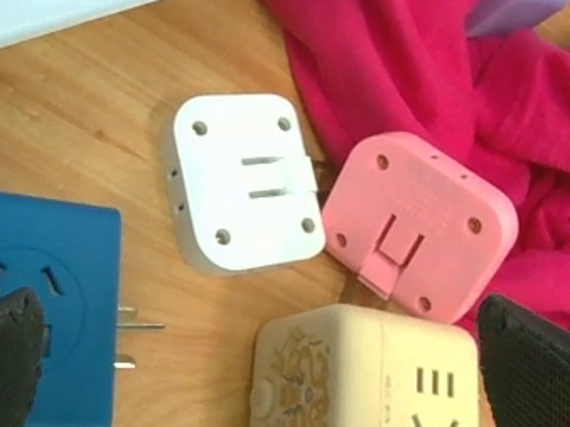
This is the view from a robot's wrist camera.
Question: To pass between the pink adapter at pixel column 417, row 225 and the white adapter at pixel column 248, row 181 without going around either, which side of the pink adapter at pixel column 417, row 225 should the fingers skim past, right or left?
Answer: left

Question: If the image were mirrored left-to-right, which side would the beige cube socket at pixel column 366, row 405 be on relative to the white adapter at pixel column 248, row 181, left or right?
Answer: left

